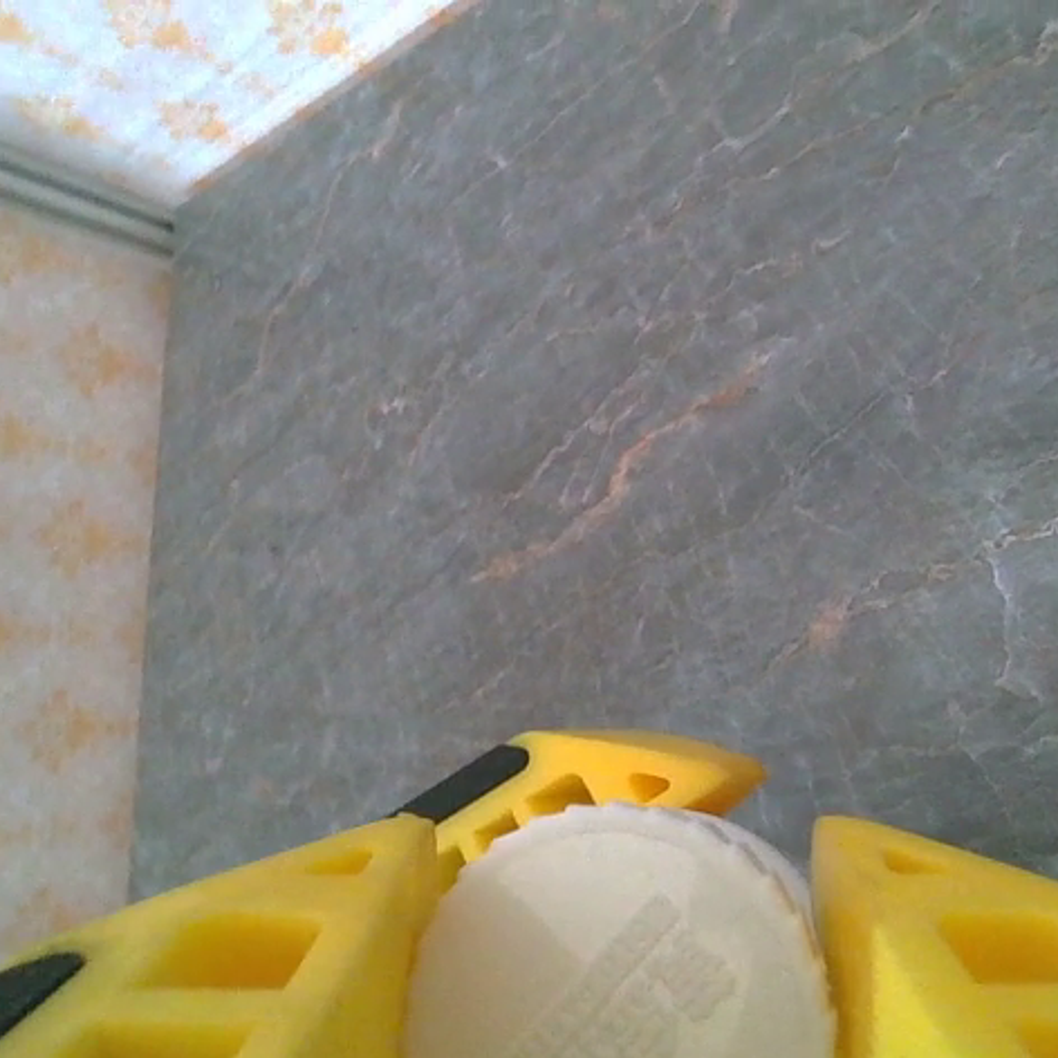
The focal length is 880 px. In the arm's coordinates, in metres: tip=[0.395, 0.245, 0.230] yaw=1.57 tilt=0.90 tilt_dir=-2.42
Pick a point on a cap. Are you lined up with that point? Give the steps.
Cap: at (619, 953)
Spot straight below the gripper: (631, 860)
Offset right in the picture ≈ 0.009 m
Offset up in the picture ≈ -0.005 m
Picture right, in the arm's axes = (cos(yaw), sin(yaw)) = (cos(1.57), sin(1.57)) = (0.001, 1.000)
Picture up, in the arm's axes = (-sin(yaw), cos(yaw)) = (-1.000, 0.001)
Move = offset right × picture right + offset up × picture up = 0.009 × (0.001, 1.000) + (-0.005) × (-1.000, 0.001) = (0.005, 0.009) m
New position = tip + move = (0.395, 0.245) + (0.005, 0.009) = (0.400, 0.254) m
Distance to move = √(0.005² + 0.009²) = 0.010 m
Lined up (within 0.02 m)? 0.010 < 0.02, so yes
